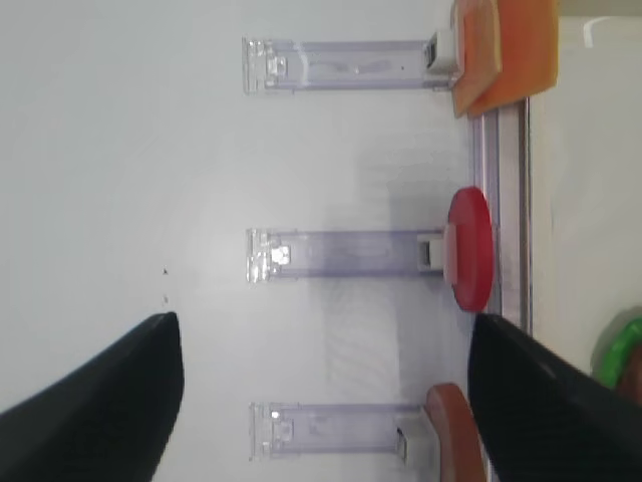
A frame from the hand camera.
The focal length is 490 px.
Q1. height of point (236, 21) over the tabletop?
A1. Its height is 0.0 inches.

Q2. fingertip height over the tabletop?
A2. The tips are 9.7 inches up.

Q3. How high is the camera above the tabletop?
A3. The camera is at 14.5 inches.

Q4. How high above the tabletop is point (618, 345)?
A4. Its height is 0.9 inches.

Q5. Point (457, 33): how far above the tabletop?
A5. Its height is 1.9 inches.

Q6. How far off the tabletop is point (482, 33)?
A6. Its height is 2.9 inches.

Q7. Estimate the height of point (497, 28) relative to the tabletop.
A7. It's 3.6 inches up.

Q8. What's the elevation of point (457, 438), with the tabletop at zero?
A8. It's 3.4 inches up.

